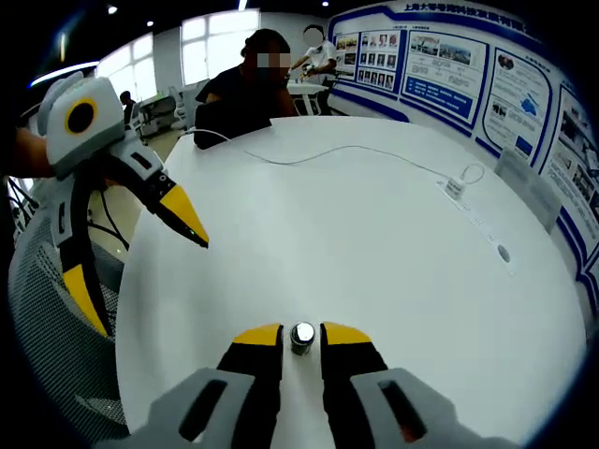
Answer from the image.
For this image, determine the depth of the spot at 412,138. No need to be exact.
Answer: About 56 cm.
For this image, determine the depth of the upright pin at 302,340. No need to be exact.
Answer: About 10 cm.
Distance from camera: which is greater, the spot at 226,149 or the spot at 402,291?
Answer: The spot at 226,149.
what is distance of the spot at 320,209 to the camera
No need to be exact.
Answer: About 27 cm.
